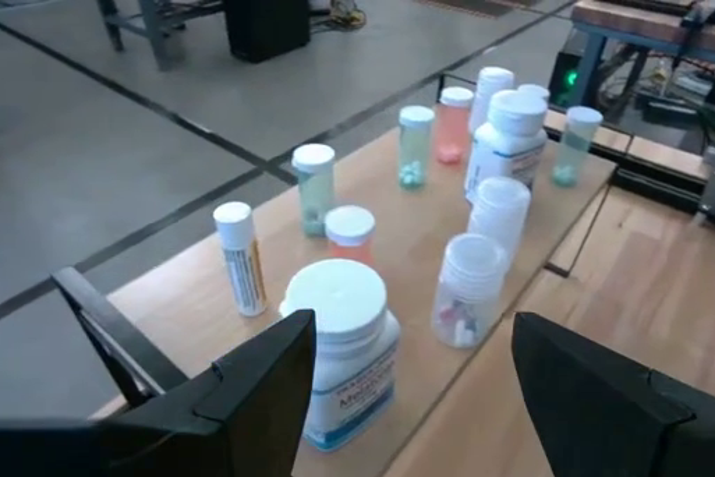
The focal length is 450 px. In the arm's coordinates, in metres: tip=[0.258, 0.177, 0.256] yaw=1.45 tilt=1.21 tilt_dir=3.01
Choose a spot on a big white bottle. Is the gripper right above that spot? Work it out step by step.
Big white bottle: pixel (339, 353)
Where the gripper would land: below the picture
Error right in the picture ≈ -0.024 m
Error up in the picture ≈ 0.033 m
Picture right, in the arm's axes = (cos(yaw), sin(yaw)) = (cos(1.45), sin(1.45)) = (0.121, 0.993)
Picture up, in the arm's axes = (-sin(yaw), cos(yaw)) = (-0.993, 0.121)
Move = error right × picture right + error up × picture up = -0.024 × (0.121, 0.993) + 0.033 × (-0.993, 0.121) = (-0.036, -0.020) m
Target = tip + move = (0.258, 0.177) + (-0.036, -0.020) = (0.222, 0.157) m
Distance to move = √((-0.036)² + (-0.020)²) = 0.041 m
Lined up (within 0.02 m)? 0.041 ≥ 0.02, so no
